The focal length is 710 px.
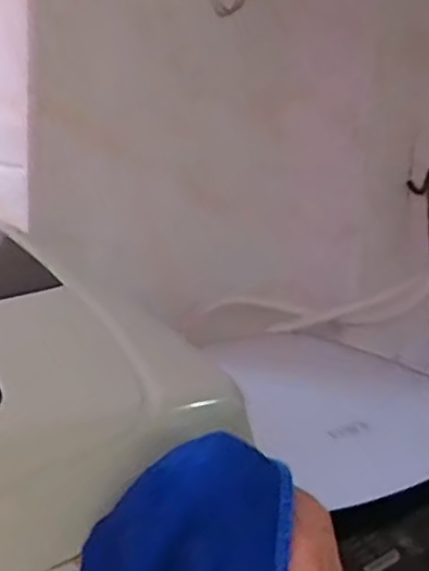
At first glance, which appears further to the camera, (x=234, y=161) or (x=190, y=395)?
(x=234, y=161)

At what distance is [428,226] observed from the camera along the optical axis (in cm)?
102.2

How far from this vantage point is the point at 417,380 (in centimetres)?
74.8

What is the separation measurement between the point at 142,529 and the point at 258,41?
77.5cm

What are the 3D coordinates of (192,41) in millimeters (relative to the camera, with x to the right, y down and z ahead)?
(-29, -324, 919)

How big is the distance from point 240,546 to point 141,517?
3.9 centimetres

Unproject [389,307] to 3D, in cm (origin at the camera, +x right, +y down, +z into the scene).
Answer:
(25.1, 3.1, 100.0)

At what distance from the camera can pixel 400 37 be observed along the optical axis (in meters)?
1.071

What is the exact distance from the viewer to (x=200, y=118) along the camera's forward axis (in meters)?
0.977

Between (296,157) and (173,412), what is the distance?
0.724m

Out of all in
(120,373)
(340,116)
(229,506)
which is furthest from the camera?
(340,116)

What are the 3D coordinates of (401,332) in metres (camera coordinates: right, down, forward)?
(0.267, 0.067, 1.001)

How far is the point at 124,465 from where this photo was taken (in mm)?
310

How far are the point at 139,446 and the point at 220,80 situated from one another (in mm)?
733

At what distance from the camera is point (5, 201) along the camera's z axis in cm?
82.3

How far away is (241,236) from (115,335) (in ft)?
2.183

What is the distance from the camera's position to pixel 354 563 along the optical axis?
0.513 meters

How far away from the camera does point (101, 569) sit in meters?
0.288

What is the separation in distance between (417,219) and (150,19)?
1.558 ft

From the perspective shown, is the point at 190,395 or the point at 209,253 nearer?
the point at 190,395

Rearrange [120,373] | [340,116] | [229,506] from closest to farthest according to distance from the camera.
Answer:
[229,506]
[120,373]
[340,116]

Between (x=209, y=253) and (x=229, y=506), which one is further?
(x=209, y=253)

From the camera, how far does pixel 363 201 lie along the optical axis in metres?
0.998
